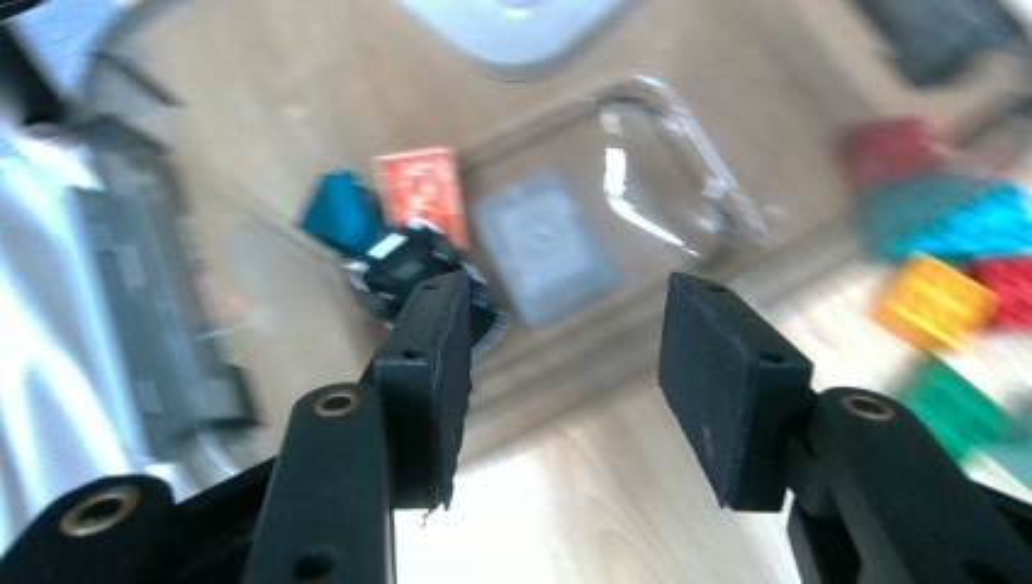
range the bricks at (938, 300) to the orange tile at (422, 188) = 9.2 in.
the grey square measured width = 2.0 in.
depth at the bricks = 8.9 in.
